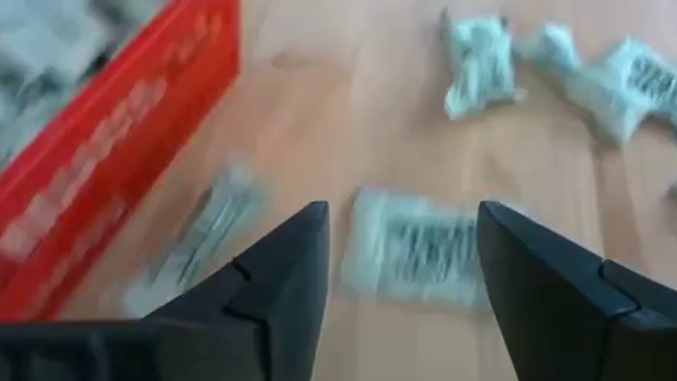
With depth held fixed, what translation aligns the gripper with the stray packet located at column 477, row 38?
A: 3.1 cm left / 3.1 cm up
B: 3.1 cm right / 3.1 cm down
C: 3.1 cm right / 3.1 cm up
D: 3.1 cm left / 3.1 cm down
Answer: C
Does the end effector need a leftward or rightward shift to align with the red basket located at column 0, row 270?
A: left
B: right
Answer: A
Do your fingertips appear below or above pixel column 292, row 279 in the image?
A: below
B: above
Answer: B
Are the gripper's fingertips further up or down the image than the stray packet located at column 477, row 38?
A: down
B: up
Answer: A
